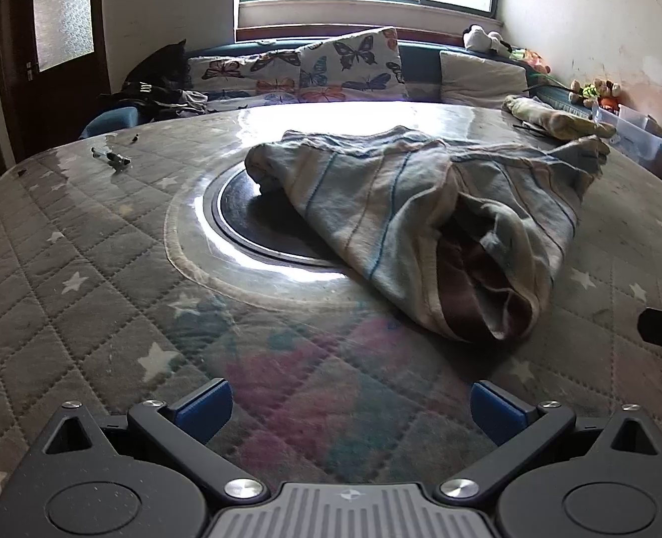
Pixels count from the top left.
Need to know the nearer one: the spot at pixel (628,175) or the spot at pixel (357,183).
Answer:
The spot at pixel (357,183)
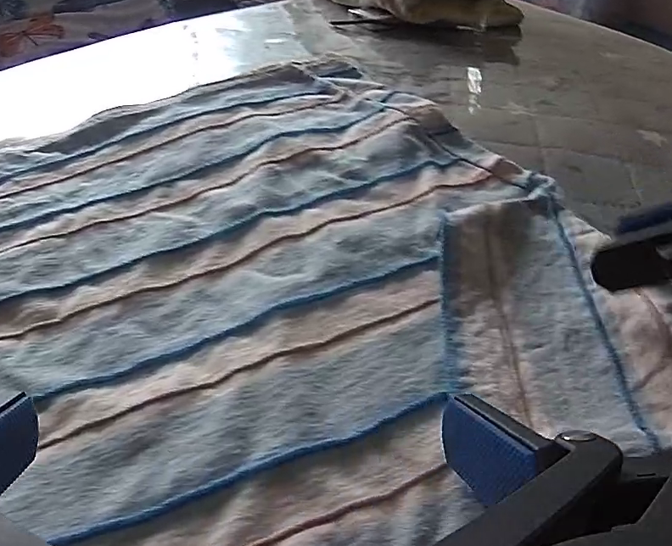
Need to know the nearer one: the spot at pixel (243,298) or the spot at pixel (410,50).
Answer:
The spot at pixel (243,298)
